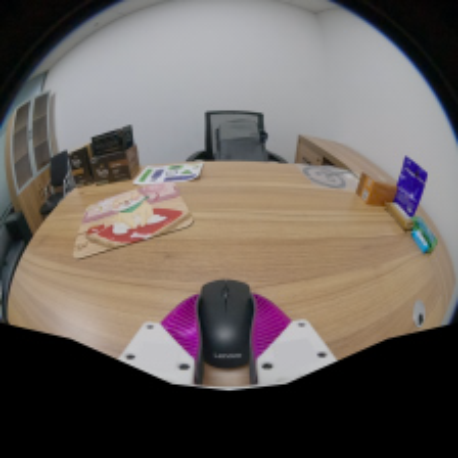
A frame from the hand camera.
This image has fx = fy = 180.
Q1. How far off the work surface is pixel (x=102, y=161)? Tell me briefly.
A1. Its height is 7.7 centimetres.

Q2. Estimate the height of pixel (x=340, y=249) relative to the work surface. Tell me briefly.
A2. It's 0.0 centimetres up.

